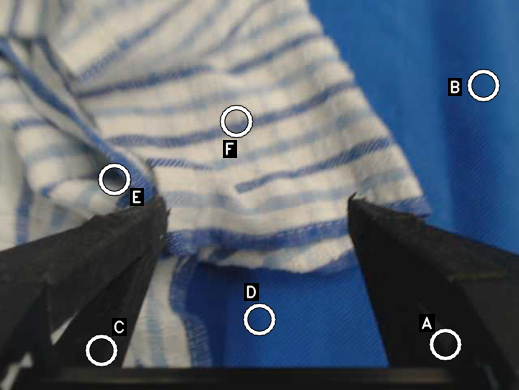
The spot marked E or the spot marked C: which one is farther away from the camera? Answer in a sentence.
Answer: The spot marked E, it's more distant.
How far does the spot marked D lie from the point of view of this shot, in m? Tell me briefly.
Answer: About 0.195 meters from the camera.
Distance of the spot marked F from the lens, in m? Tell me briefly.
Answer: About 0.211 meters.
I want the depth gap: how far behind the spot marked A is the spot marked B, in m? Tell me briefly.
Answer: 0.104 meters.
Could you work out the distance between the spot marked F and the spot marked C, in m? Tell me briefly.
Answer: Estimated: 0.114 meters.
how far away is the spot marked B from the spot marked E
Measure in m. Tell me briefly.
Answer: Close to 0.161 meters.
